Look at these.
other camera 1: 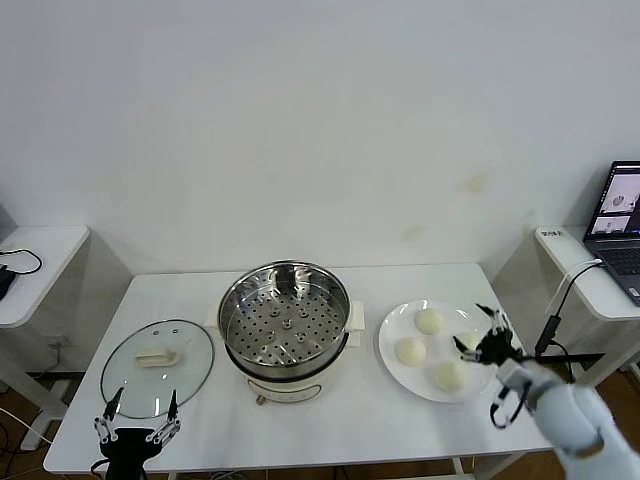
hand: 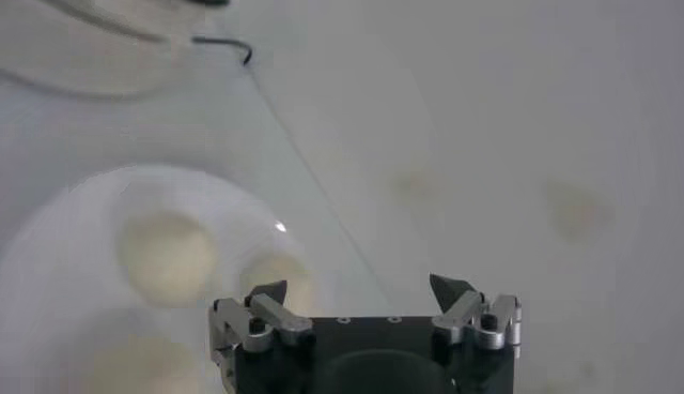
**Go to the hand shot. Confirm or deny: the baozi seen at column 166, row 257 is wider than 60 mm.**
yes

